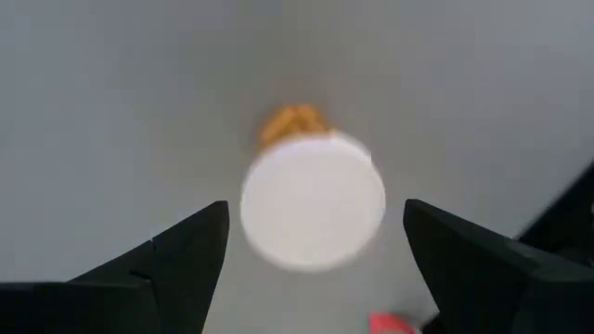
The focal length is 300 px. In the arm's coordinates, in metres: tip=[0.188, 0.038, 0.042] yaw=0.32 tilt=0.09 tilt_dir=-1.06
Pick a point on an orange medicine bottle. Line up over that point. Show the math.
Orange medicine bottle: pixel (312, 197)
Where the gripper would land: (324, 217)
Error right in the picture ≈ -0.005 m
Error up in the picture ≈ 0.012 m
Picture right, in the arm's axes = (cos(yaw), sin(yaw)) = (cos(0.32), sin(0.32)) = (0.949, 0.315)
Picture up, in the arm's axes = (-sin(yaw), cos(yaw)) = (-0.315, 0.949)
Move = error right · picture right + error up · picture up = -0.005 · (0.949, 0.315) + 0.012 · (-0.315, 0.949) = (-0.009, 0.010) m
Target = tip + move = (0.188, 0.038) + (-0.009, 0.010) = (0.179, 0.048) m
Distance to move = √((-0.009)² + 0.010²) = 0.013 m
Lined up to begin with (within 0.02 m)? 0.013 < 0.02, so yes
